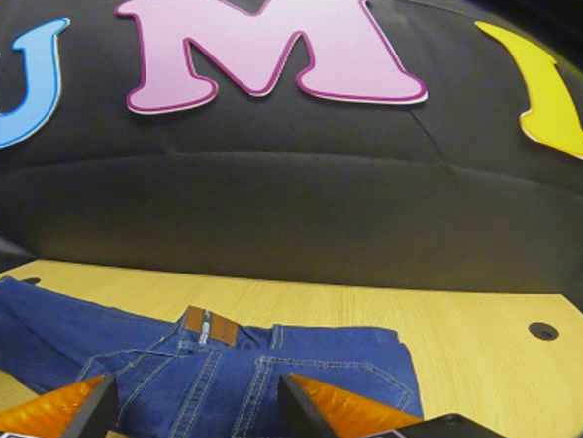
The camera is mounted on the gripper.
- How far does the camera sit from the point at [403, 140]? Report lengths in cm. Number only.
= 39.6
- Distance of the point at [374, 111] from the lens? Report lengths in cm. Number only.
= 38.4
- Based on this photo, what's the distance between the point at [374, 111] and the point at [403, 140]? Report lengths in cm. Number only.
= 5.5
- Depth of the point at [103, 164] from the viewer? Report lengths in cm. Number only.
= 43.8
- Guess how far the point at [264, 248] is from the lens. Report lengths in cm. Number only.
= 48.5
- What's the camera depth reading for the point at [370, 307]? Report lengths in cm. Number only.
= 43.8
